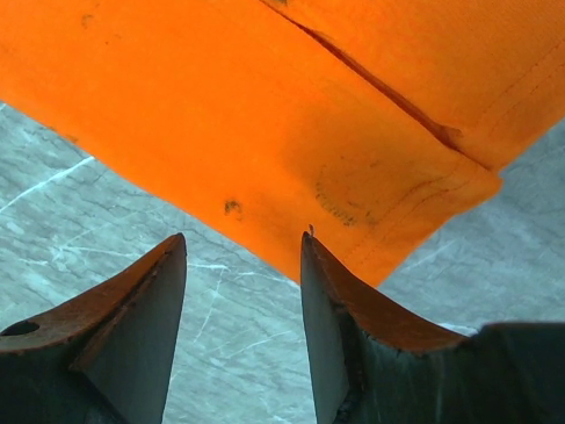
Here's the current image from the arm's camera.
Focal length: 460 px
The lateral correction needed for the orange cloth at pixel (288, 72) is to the right.
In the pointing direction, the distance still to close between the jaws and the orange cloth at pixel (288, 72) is 0.06 meters.
